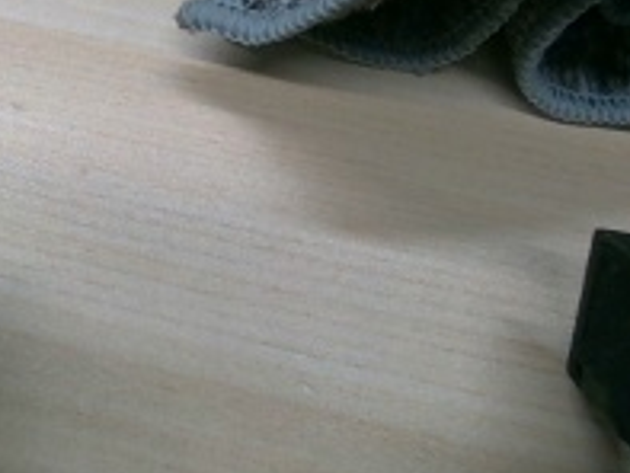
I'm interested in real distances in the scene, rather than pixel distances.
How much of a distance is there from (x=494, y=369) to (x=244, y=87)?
0.059 m

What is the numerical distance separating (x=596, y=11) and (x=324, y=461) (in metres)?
0.087

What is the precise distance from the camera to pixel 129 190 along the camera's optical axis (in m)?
0.107

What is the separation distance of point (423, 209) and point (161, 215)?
4.1 centimetres

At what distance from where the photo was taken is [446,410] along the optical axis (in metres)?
0.101

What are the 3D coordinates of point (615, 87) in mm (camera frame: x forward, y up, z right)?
(123, 25, 48)

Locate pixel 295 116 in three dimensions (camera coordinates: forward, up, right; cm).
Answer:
(11.8, 2.0, -0.4)

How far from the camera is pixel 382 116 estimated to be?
121 millimetres

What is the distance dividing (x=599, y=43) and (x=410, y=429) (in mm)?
73

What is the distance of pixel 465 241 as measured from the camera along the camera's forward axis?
0.113m

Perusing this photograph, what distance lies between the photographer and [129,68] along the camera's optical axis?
11.7cm

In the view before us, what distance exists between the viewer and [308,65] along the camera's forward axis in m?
0.123

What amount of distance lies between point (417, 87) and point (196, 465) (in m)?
0.073

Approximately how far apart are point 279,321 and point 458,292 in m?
0.027

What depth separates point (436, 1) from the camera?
0.121 m

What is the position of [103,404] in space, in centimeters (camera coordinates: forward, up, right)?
(9.2, -2.3, -2.9)

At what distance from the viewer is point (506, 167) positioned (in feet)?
0.394

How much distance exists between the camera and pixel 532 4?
0.115 metres

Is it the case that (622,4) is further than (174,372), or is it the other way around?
(622,4)

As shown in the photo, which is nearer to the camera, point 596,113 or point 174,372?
point 174,372
